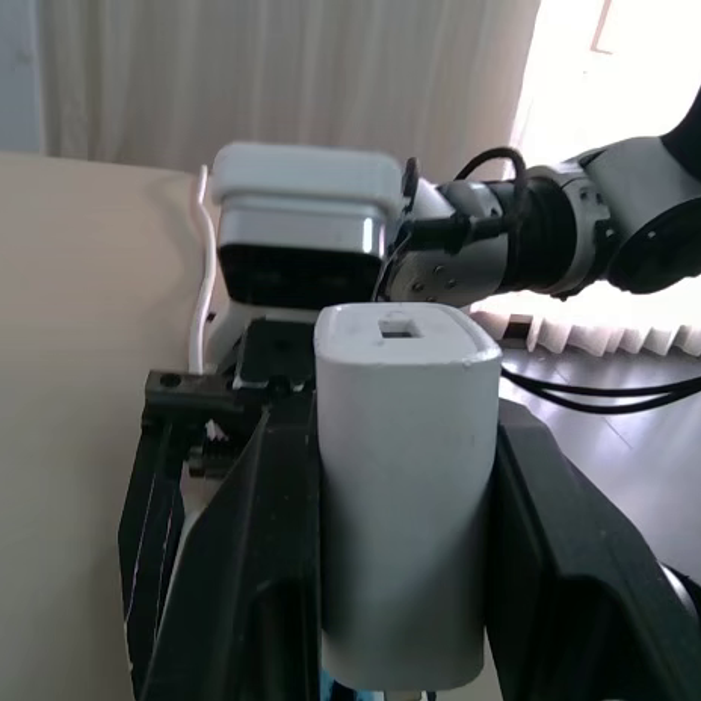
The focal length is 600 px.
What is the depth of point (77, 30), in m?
1.23
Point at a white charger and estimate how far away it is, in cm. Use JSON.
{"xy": [401, 499], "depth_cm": 7.0}
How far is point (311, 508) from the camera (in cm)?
6.6
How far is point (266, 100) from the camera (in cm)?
134.4
